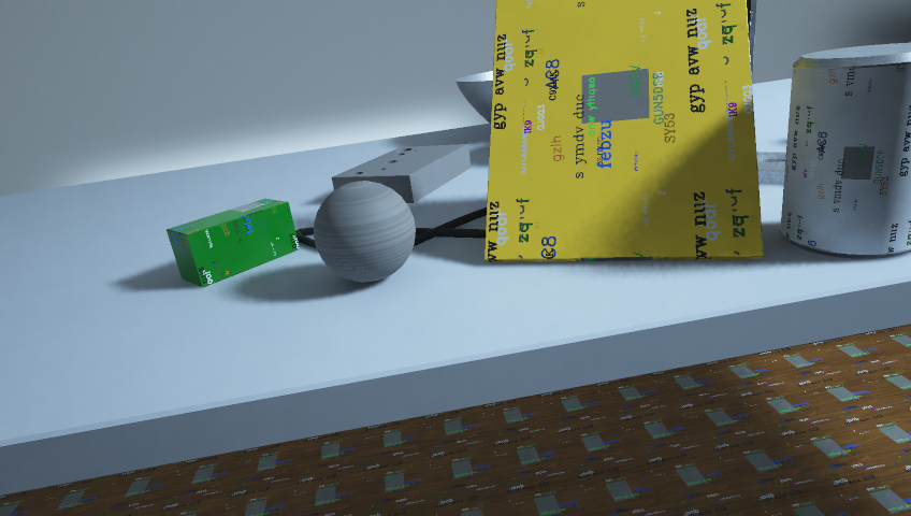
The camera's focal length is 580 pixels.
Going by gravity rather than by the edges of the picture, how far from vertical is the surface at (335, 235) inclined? 14°
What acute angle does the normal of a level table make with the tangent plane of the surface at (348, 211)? 41°
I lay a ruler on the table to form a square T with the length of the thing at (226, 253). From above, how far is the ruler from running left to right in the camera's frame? 45°
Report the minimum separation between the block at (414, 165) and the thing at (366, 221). 0.15 m
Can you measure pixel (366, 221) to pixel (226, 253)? 0.14 m
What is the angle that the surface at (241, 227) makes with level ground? 90°
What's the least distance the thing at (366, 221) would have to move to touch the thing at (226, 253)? 0.08 m
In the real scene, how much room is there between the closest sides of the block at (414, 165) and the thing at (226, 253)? 0.12 m
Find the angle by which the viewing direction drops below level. 21°
